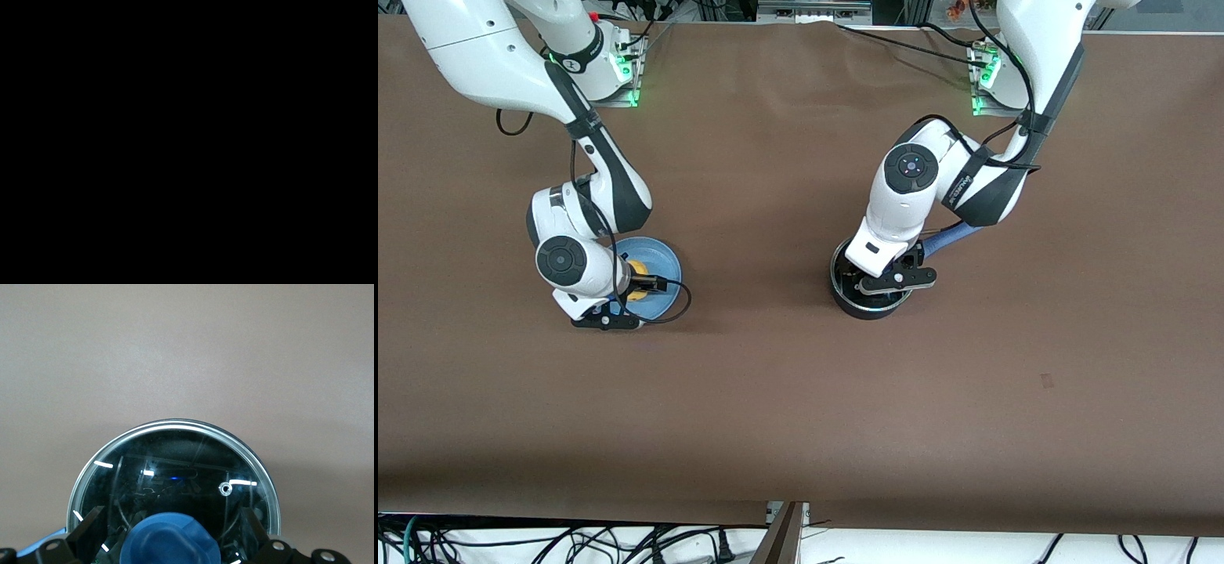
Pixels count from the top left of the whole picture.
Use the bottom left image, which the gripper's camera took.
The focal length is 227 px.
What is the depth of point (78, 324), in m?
0.258
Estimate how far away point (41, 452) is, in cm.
26.4
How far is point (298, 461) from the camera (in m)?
0.268
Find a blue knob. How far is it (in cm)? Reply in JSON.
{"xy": [171, 541], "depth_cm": 13.7}
